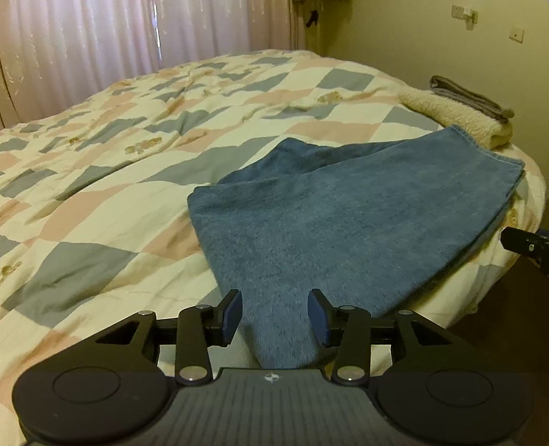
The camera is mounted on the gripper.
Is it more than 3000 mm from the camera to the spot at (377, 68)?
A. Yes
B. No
B. No
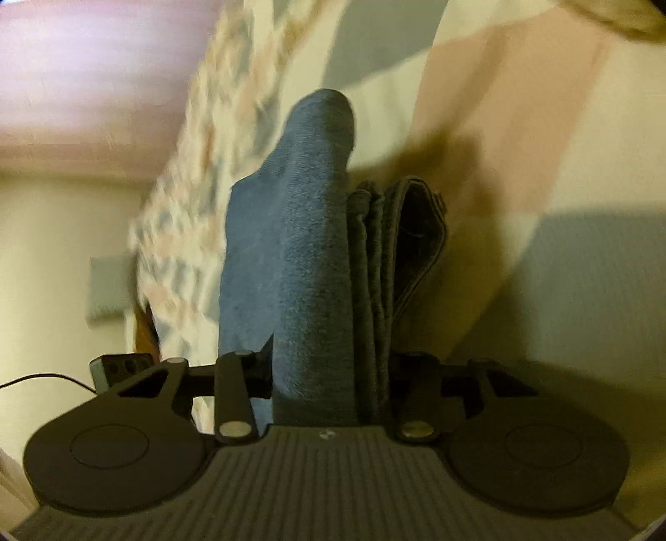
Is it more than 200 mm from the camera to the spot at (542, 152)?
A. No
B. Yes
A. No
